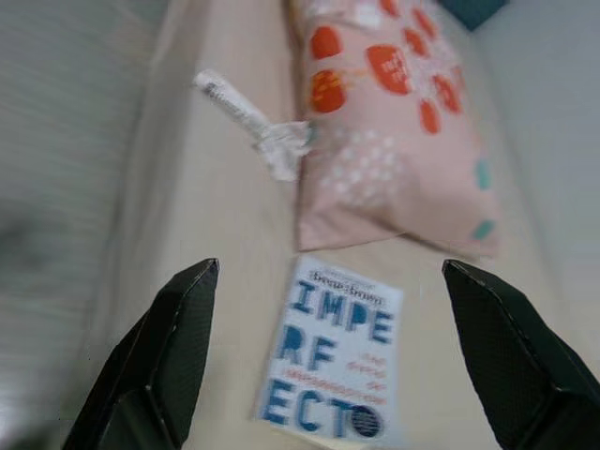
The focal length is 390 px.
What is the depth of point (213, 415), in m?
0.368
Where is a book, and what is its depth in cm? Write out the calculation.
Location: (328, 370)
Edges: (277, 337), (397, 371)
Span in pixels = √((397 - 277)² + (371 - 337)²) = 125 px
Real span ≈ 15.2 cm
Distance from the camera = focal length · real span / span in pixels = 390 · 15.2 / 125 = 47.4 cm
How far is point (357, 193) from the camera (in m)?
0.514
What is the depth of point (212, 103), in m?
0.529
